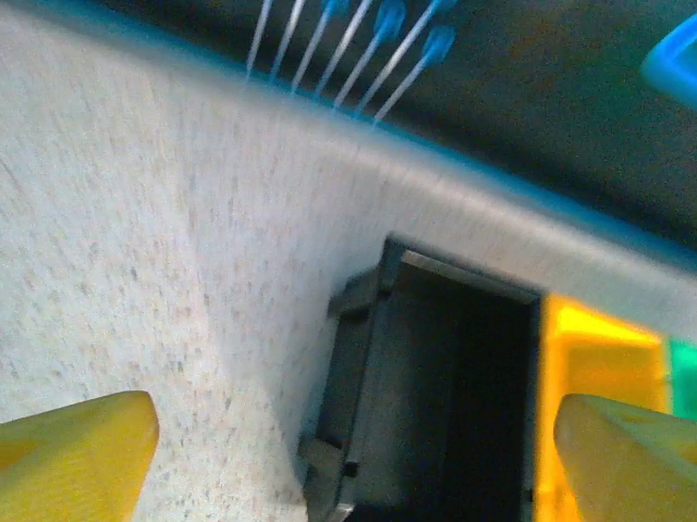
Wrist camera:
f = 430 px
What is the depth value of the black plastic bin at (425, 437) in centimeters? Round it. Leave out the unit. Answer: 30
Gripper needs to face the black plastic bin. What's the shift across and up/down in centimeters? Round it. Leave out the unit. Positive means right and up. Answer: 5, -18
